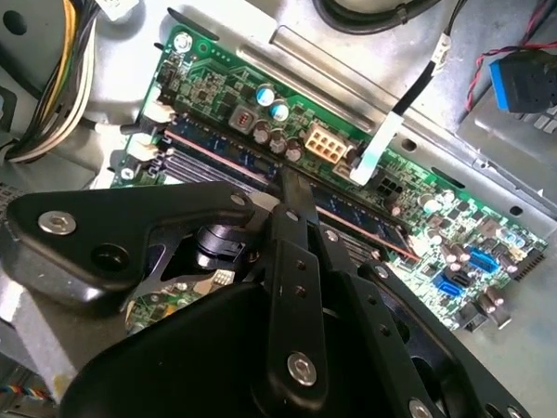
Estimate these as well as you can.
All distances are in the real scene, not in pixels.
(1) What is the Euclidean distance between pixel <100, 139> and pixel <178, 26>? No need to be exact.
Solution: 3 inches
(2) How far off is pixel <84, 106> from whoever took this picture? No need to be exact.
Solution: 7 inches
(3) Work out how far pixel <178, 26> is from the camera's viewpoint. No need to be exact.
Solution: 6 inches
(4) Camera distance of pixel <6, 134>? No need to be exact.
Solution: 7 inches
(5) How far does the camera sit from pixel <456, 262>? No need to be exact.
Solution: 9 inches
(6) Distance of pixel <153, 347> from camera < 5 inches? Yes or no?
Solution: yes
